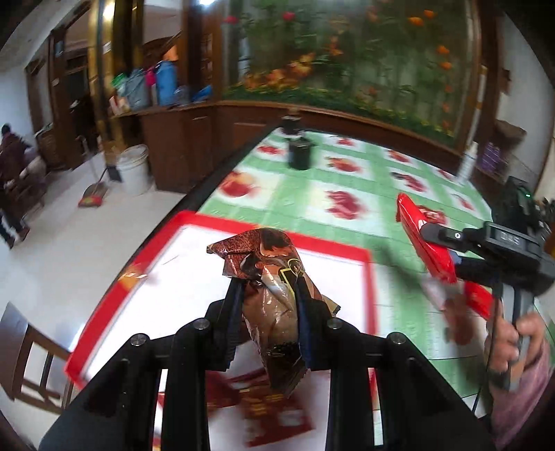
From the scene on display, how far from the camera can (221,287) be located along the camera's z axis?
228 millimetres

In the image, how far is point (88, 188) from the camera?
5.593 feet

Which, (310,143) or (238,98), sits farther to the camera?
(238,98)

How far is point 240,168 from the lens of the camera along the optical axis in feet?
1.495

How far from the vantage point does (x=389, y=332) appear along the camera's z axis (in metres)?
0.193

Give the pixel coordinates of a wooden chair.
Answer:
(31, 361)

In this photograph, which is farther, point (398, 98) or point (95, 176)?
point (95, 176)

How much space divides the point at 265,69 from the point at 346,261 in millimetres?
1394

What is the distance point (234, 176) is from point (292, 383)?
0.393 m

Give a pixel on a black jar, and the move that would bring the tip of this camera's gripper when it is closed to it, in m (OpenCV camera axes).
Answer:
(299, 152), offset (0.070, -0.195, 0.306)

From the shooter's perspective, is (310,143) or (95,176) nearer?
(310,143)

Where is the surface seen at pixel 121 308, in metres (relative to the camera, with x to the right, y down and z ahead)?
(-0.158, 0.087, 0.180)

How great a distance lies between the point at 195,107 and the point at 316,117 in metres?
0.815

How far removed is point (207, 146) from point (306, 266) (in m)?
1.467

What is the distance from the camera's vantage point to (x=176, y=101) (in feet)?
4.141

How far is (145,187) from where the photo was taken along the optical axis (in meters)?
1.694

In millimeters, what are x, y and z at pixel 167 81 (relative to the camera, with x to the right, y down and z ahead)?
(-727, -1062, 1166)

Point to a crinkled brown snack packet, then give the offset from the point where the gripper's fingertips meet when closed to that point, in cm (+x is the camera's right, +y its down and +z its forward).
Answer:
(273, 295), offset (0.4, 0.0, -2.5)

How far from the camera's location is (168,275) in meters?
0.232

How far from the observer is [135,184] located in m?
1.622
